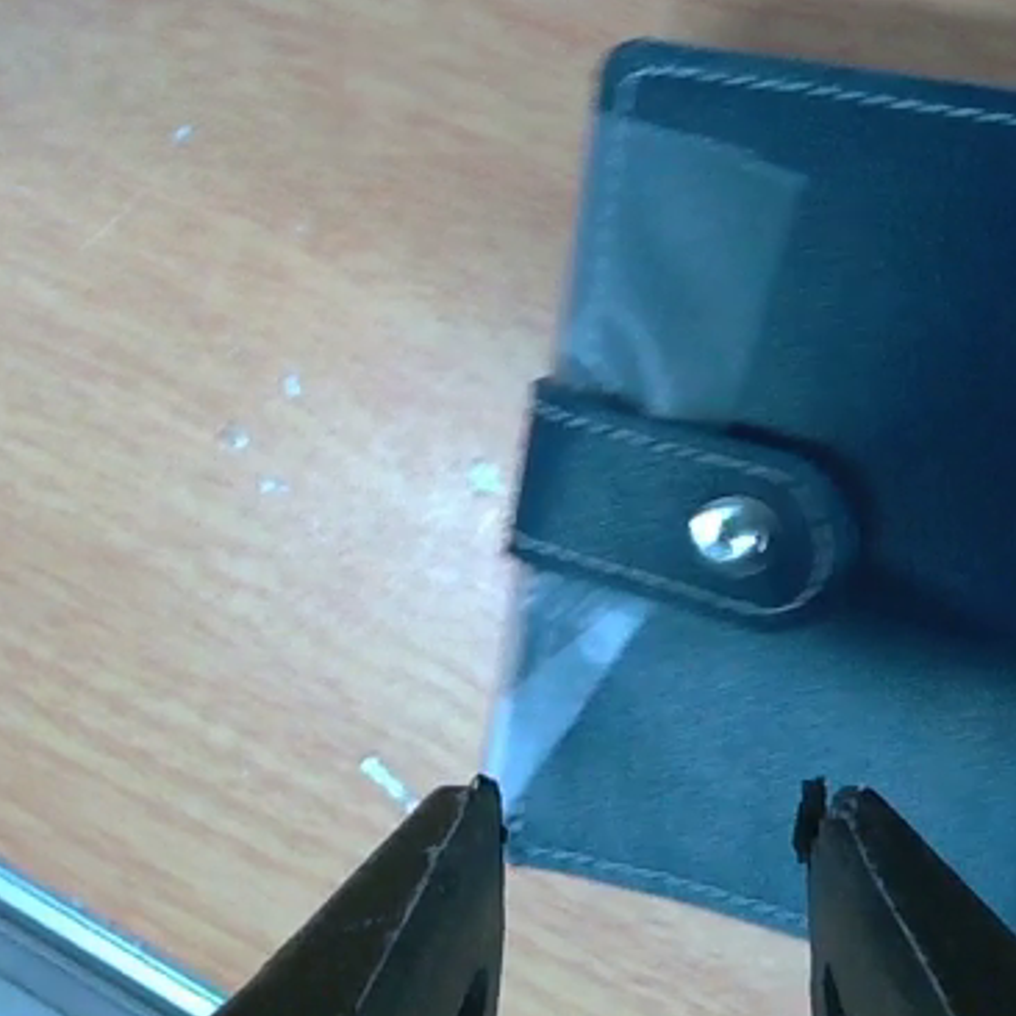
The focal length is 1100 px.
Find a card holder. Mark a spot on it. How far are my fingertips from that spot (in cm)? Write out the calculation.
Where the fingertips would meet: at (654, 842), depth ≈ 9.5 cm
Card holder: at (886, 409), depth ≈ 11.9 cm
Forward = object depth - fingertip depth = 11.9 - 9.5 = 2.4 cm
Right of the fingertips ≈ 2.5 cm
Down from the fingertips ≈ -3.9 cm
Total distance = sqrt(forward^2 + right^2 + down^2) = sqrt(2.4^2 + 2.5^2 + (-3.9)^2) = 5.2 cm
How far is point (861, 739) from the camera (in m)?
0.13
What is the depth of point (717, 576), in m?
0.12
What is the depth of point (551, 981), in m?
0.17
